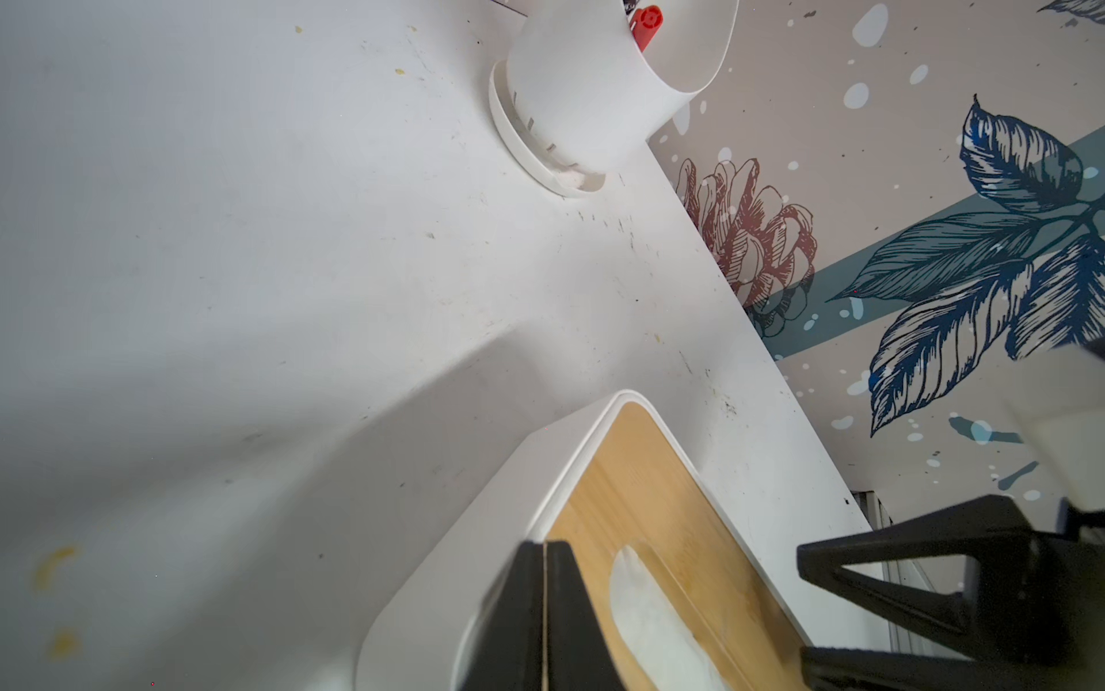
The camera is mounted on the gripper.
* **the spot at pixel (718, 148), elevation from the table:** 0.054 m
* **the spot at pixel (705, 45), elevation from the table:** 0.125 m
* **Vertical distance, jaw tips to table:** 0.069 m
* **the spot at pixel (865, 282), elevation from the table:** 0.117 m
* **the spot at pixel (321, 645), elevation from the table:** 0.000 m
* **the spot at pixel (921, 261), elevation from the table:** 0.172 m
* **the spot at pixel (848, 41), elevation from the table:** 0.213 m
